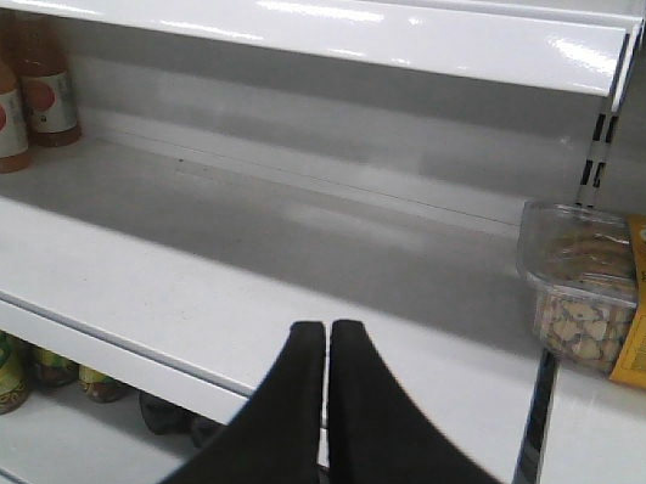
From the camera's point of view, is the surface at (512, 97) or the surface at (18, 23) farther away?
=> the surface at (18, 23)
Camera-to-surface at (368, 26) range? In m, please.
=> 0.292 meters
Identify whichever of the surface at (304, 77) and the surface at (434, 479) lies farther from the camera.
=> the surface at (304, 77)
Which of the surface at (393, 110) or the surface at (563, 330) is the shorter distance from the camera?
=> the surface at (563, 330)
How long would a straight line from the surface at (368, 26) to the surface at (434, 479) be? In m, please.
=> 0.260 meters
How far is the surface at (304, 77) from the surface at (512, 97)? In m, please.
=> 0.242 meters
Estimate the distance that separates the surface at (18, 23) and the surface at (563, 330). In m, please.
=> 0.788 meters
